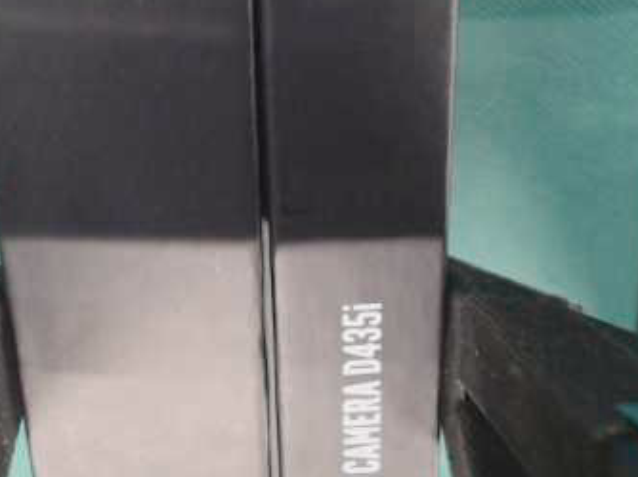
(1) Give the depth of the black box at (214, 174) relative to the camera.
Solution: It's about 140 mm away.
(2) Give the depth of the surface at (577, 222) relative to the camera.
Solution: It's about 272 mm away.
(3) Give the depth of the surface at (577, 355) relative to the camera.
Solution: It's about 122 mm away.
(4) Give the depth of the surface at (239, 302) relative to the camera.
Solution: It's about 146 mm away.
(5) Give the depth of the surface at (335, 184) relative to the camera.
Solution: It's about 142 mm away.
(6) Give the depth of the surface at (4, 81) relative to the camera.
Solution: It's about 134 mm away.
